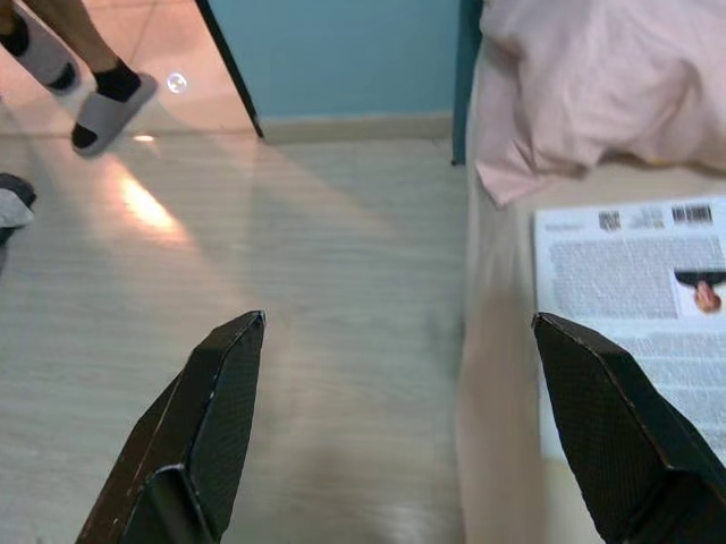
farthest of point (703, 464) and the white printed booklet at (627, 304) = white printed booklet at (627, 304)
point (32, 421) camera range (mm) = 801
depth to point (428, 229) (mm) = 868
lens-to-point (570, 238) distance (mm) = 339
